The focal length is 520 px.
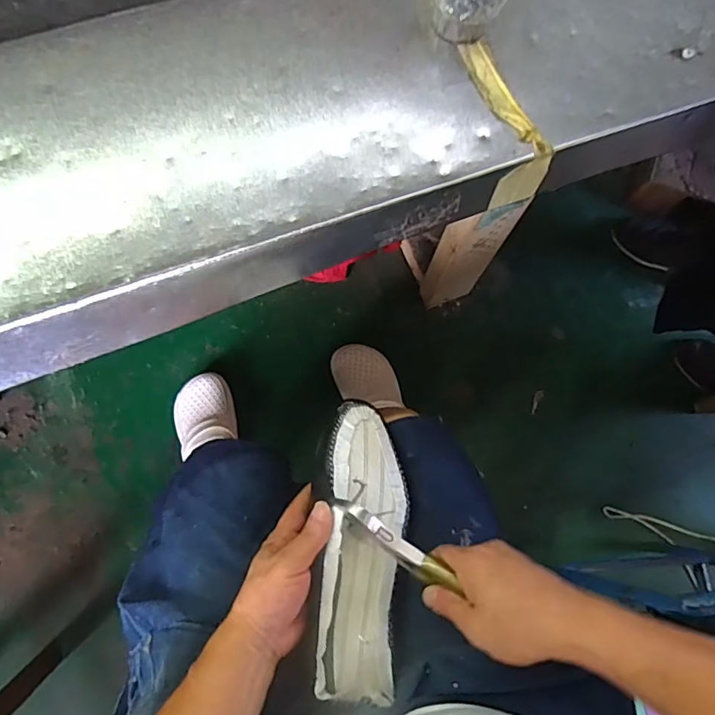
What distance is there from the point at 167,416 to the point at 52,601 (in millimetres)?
386

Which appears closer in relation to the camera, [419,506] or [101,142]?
[101,142]

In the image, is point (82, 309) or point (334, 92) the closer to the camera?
point (82, 309)

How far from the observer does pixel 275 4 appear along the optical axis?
1.391ft

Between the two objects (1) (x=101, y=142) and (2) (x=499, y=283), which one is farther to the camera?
(2) (x=499, y=283)

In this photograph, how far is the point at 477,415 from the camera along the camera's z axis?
1.029 meters

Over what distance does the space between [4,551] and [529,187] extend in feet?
3.460

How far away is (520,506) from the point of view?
0.990m

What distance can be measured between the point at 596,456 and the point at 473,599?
803mm

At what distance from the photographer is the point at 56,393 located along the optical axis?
3.343 ft

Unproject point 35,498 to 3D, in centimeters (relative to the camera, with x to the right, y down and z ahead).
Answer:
(-61.3, 27.1, 95.9)

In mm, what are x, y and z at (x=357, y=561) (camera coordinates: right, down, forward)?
(0, 180, 445)

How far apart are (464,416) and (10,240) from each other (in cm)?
82.1

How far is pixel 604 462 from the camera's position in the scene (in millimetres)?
1061

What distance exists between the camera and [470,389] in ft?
3.517

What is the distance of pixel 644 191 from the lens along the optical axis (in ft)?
3.893

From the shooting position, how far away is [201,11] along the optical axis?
0.422 m

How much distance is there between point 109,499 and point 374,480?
70.9 centimetres

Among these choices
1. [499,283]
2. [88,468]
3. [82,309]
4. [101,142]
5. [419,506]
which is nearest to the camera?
[82,309]

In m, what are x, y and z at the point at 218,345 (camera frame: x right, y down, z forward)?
(-0.287, -0.023, 1.069)

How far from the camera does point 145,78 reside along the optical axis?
40.0 centimetres

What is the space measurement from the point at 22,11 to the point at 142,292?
1.007 feet

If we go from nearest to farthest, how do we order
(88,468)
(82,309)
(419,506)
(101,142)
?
(82,309)
(101,142)
(419,506)
(88,468)
